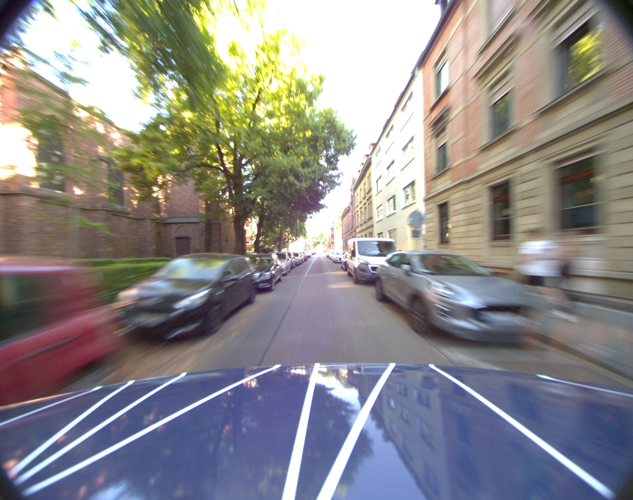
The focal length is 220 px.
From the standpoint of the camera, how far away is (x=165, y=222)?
86.3ft

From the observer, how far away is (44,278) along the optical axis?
2.20 metres

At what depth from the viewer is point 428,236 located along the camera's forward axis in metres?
12.3

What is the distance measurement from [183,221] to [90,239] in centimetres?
956

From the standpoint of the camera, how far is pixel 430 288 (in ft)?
12.8

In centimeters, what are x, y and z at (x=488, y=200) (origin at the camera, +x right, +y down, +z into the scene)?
(626, -190, 815)

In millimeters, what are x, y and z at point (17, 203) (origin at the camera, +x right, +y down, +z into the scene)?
(-17347, -2814, 12827)

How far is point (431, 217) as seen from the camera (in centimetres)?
1193

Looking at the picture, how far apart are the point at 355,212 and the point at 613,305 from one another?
3299 centimetres

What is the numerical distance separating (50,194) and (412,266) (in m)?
23.4

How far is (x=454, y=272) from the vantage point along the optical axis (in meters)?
5.43

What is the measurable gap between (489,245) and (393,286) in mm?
5531

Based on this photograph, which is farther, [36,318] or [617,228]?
[617,228]

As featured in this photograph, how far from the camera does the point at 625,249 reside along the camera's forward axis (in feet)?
14.7

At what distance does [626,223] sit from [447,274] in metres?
3.34

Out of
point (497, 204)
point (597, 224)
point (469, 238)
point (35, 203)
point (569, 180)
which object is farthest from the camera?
point (35, 203)

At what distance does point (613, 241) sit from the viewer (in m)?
4.65

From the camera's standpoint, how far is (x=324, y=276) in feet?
44.0

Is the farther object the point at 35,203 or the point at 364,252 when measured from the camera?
the point at 35,203

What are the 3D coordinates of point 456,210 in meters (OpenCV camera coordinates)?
(6.07, -1.83, 9.72)

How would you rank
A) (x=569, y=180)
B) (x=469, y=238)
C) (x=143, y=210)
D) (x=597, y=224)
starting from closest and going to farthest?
(x=597, y=224) < (x=569, y=180) < (x=469, y=238) < (x=143, y=210)

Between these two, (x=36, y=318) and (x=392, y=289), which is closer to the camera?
(x=36, y=318)

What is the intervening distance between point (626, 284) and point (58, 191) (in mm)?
27840
